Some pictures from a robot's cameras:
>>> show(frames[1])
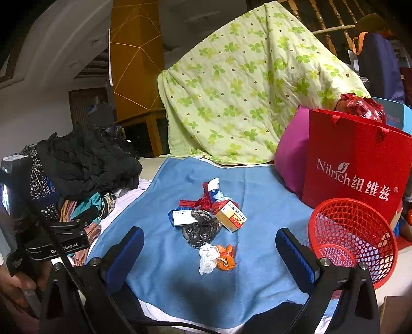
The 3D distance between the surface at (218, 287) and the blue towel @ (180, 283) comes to 0.09 m.
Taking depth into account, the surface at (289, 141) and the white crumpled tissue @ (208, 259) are 0.57 m apart.
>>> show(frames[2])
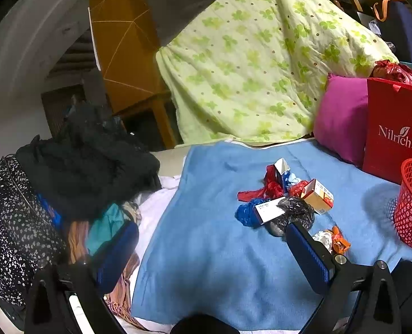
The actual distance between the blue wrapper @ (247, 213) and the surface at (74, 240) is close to 0.55 m.
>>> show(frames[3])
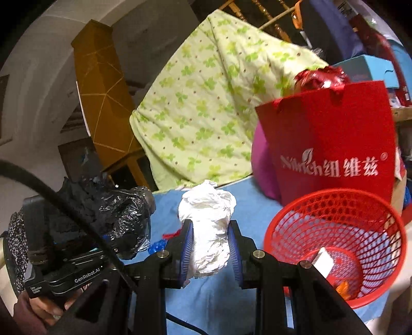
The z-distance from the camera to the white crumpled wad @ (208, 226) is 0.12 m.
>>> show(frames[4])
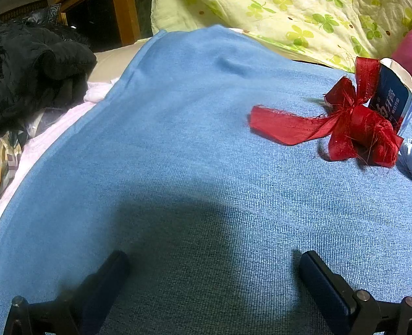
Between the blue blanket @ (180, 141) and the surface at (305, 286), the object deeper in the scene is the blue blanket @ (180, 141).
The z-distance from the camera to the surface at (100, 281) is 0.07 m.
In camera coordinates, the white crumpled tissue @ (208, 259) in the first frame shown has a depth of 0.35 m.
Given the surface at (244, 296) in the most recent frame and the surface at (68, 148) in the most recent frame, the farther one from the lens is the surface at (68, 148) in the most recent frame.
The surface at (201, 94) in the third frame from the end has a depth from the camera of 1.06 m.
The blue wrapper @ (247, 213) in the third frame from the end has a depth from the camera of 0.44 m.
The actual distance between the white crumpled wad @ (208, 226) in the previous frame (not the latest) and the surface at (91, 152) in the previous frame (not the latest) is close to 4.99 m.
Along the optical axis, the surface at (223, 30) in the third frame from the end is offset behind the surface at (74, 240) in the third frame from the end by 0.51 m.
